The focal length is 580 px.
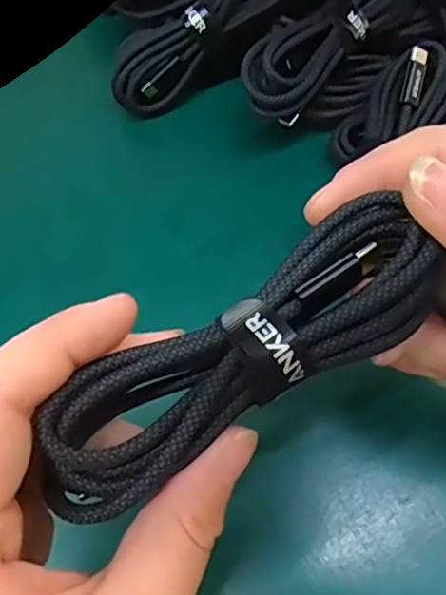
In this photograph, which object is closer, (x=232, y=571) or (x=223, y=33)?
(x=232, y=571)

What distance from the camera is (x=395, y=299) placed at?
144mm

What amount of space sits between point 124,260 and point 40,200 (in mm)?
62

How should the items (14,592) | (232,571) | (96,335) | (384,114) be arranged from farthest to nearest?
(384,114) → (232,571) → (96,335) → (14,592)

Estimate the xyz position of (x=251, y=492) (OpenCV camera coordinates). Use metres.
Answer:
(0.012, 0.082, 0.239)

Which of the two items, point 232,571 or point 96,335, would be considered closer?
point 96,335

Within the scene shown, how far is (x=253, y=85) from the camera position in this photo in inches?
10.48

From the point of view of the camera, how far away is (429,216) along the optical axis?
0.137m

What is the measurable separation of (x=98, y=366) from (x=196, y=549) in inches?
1.82

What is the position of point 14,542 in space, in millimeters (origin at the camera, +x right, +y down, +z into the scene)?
(-42, 49, 114)

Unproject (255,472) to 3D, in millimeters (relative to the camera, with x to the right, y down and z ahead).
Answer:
(14, 74, 242)

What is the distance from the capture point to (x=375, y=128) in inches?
10.71

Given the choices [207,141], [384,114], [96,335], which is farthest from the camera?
[207,141]

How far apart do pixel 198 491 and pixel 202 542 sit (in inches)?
0.43

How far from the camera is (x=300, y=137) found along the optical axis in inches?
11.80

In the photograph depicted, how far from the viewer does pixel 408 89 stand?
261 mm

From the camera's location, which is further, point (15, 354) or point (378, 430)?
point (378, 430)

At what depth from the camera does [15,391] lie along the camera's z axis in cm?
11.5

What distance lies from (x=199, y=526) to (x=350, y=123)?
21.8cm

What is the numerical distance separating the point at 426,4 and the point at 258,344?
251 millimetres

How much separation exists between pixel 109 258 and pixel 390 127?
144mm

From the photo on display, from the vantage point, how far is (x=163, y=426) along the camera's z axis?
0.427 feet

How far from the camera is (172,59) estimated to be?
0.293m
